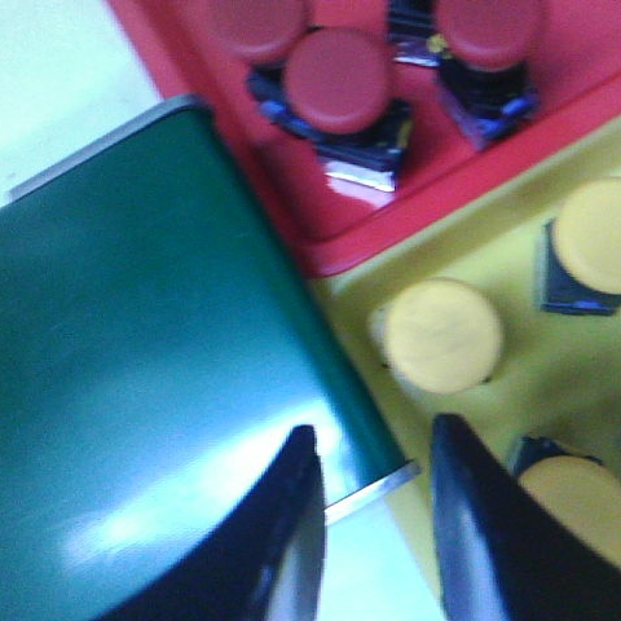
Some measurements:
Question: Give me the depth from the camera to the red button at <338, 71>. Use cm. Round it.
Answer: 22 cm

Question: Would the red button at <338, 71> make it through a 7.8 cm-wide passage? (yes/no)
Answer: yes

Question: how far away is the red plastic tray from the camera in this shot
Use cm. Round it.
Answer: 29 cm

